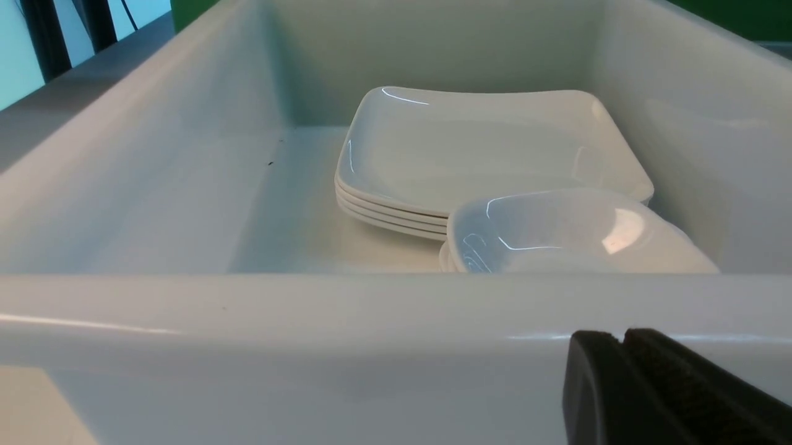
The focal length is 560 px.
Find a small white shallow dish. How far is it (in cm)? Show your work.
Position in the image: (570, 229)
Edges: (448, 229), (680, 230)
Size in the image = sqrt((680 - 448)^2 + (230 - 229)^2) = 232 px
Actual size: about 12.3 cm
Distance from the camera = focal length * actual size / size in the image = 560 * 12.3 / 232 = 29.7 cm
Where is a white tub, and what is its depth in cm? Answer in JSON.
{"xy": [196, 354], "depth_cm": 14.9}
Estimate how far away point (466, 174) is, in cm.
44.8
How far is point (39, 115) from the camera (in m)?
0.674
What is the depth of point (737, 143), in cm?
35.8
